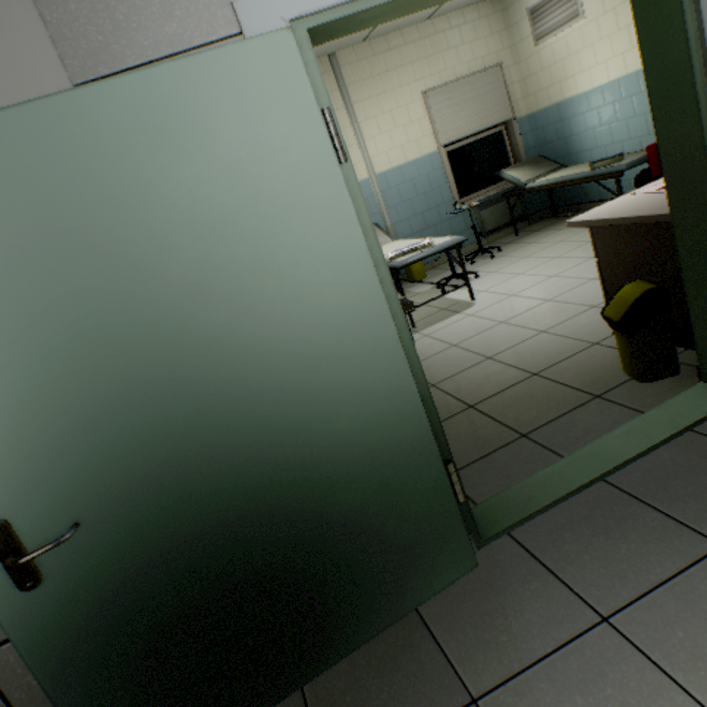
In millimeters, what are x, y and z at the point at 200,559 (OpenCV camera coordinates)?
(-490, 645, 1481)

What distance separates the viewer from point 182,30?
131 cm

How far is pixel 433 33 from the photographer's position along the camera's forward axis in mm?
6532

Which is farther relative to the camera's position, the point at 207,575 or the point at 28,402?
the point at 207,575

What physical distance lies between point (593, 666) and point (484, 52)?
7634 millimetres

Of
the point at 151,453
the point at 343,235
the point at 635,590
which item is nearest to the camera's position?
the point at 151,453

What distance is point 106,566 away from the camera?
1.36 metres

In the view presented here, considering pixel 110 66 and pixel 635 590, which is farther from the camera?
pixel 635 590

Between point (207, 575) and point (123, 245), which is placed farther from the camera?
point (207, 575)

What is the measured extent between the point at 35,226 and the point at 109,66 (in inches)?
21.2

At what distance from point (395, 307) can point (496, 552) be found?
1.11m

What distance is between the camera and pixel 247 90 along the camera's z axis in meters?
1.30

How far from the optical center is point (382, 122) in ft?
21.5

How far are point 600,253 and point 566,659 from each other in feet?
7.69

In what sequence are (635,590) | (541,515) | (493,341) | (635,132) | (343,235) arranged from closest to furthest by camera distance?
(343,235)
(635,590)
(541,515)
(493,341)
(635,132)

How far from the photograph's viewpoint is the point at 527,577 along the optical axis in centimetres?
189

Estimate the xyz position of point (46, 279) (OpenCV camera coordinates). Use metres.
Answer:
(-0.82, -0.20, 1.17)

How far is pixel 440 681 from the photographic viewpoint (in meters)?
1.63

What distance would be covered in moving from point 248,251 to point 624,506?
71.0 inches

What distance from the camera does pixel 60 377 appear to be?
122 centimetres

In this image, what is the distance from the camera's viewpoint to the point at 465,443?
9.18 feet

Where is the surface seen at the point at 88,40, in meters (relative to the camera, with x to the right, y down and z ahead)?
(-0.77, -0.91, 1.23)

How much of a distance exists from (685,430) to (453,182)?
226 inches
